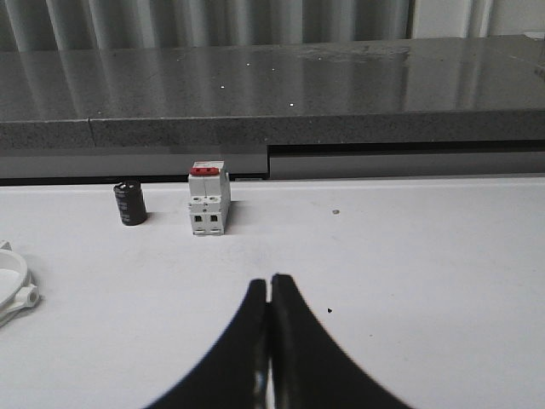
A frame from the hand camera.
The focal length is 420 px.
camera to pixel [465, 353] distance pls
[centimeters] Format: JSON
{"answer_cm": 31.7}
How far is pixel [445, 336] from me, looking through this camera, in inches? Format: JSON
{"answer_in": 13.1}
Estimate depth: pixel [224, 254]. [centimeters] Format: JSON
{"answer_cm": 44.0}
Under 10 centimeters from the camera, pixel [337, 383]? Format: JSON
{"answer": true}
